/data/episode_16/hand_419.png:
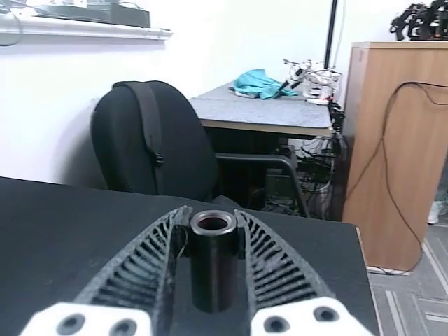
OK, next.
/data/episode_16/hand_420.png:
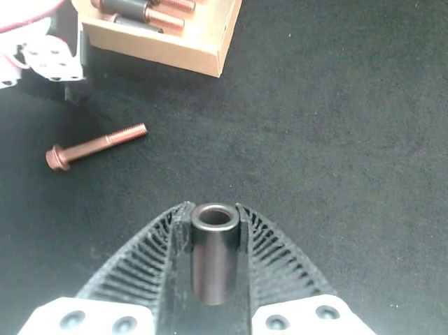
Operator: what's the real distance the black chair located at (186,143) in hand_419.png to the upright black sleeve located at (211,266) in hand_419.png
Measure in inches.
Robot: 31.7 inches
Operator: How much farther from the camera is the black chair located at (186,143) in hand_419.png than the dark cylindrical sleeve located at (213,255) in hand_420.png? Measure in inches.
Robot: 31.0 inches
